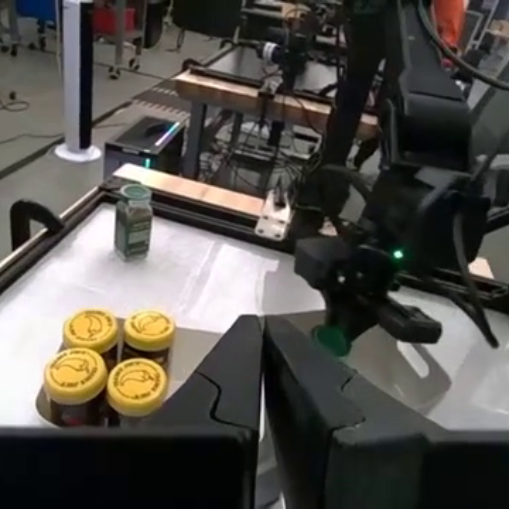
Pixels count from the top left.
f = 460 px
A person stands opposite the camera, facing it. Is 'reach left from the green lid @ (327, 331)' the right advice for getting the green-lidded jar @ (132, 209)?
no
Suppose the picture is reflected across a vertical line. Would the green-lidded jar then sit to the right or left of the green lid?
right
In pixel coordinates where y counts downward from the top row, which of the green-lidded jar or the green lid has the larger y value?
the green lid
